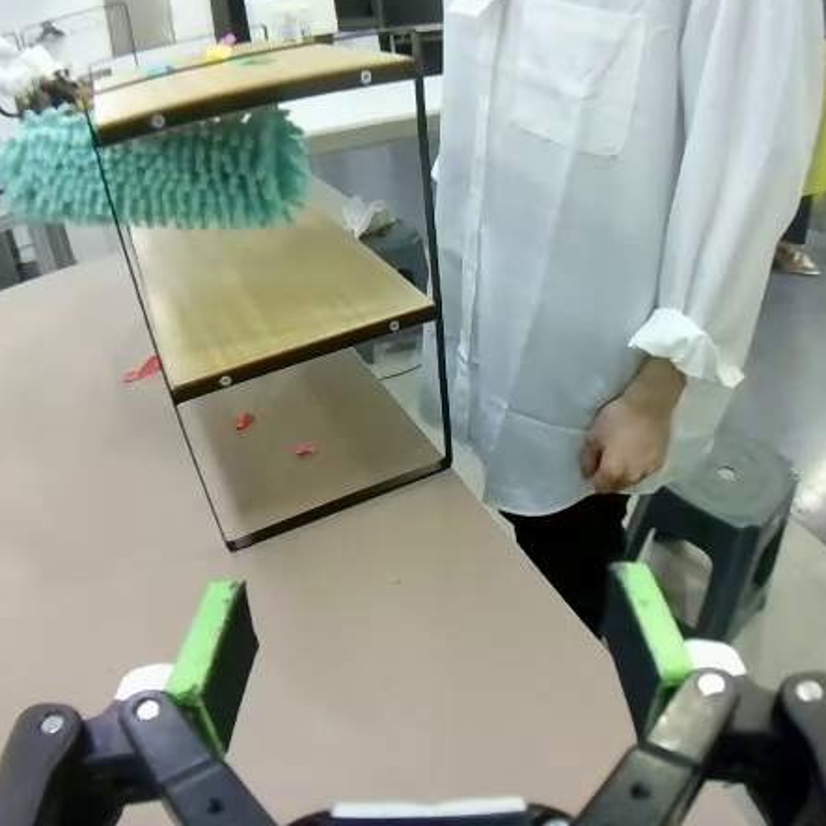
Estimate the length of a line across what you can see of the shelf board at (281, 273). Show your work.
Physical size ≈ 20.0 cm
Edges: (150, 317), (366, 246)
Size in the image = √((366 − 150)² + (317 − 246)²) = 227 px
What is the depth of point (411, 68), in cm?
39.5
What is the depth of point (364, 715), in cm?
39.9
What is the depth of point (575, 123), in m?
0.538
